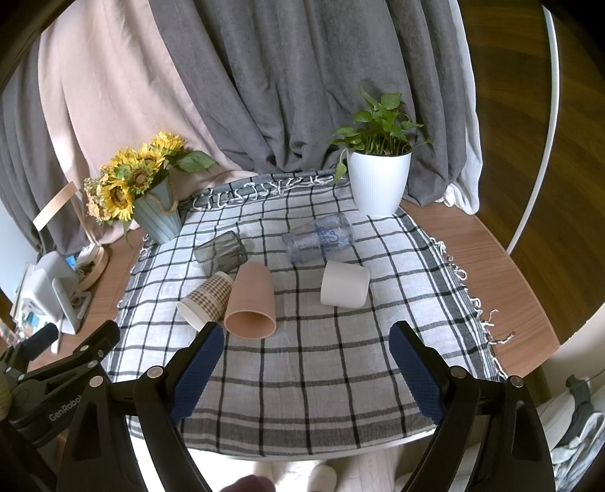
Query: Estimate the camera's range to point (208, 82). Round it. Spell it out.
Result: Thirty-eight centimetres.
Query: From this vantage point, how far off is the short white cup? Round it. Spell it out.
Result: Thirty-two centimetres.
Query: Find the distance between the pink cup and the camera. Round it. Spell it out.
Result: Thirty-one centimetres.
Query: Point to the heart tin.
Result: No heart tin in this image.
